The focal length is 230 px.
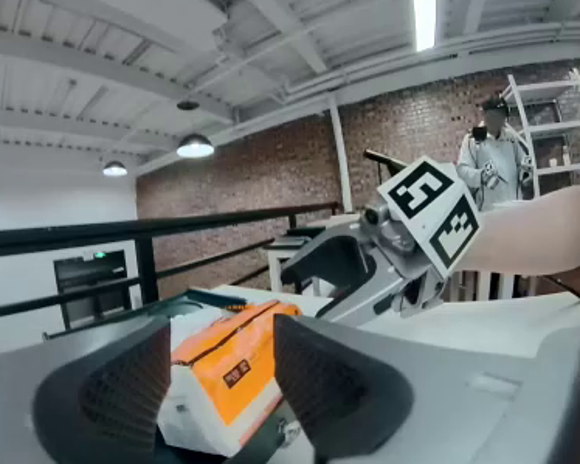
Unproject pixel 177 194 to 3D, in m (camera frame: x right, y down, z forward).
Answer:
(-2.599, -0.848, 4.967)

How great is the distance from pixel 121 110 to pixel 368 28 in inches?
158.58

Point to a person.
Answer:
(489, 155)

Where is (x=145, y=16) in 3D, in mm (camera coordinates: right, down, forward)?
(-1100, -1806, 1201)

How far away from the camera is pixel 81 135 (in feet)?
9.401

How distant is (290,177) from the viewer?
389.5cm

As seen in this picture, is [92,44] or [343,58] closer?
[92,44]

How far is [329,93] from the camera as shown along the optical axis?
324.7 cm

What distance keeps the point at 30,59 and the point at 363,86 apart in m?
4.247

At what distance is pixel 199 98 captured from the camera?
3116 mm

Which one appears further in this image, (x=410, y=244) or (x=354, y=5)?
(x=354, y=5)

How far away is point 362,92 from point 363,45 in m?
0.667

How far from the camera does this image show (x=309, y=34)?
90.04 inches

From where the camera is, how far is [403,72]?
2903 mm

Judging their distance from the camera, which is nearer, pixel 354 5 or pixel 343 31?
pixel 354 5

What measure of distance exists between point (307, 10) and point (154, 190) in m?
5.078

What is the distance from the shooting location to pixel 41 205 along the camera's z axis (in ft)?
10.323

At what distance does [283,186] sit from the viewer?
13.008ft
